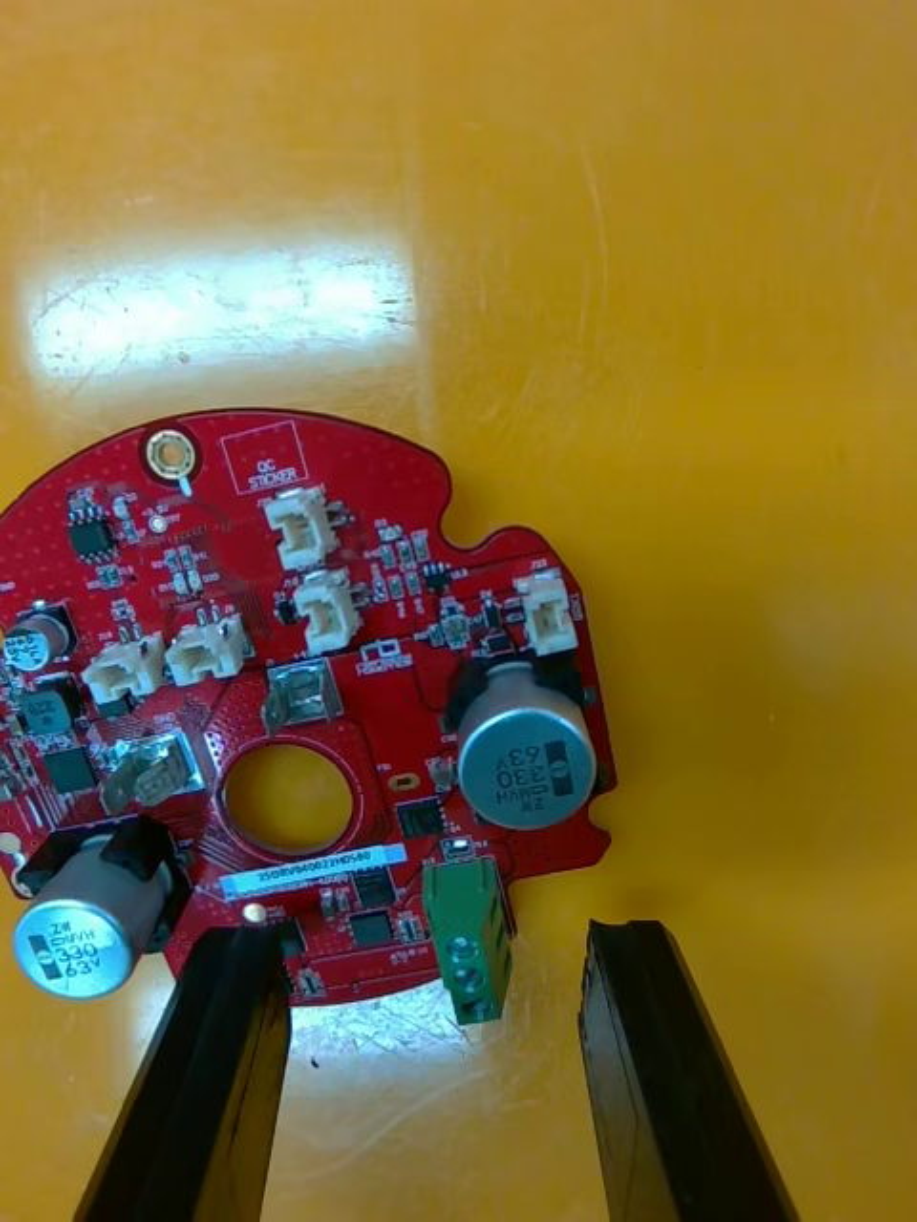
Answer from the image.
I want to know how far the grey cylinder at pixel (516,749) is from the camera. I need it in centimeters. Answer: Around 8.9 centimeters.
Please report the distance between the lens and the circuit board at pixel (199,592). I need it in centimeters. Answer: 9.7 centimeters.
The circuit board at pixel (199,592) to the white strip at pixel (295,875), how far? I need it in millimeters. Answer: Roughly 44 millimeters.
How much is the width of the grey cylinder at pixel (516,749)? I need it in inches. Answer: Approximately 0.6 inches.
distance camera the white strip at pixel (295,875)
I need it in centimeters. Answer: The camera is 10.9 centimeters from the white strip at pixel (295,875).
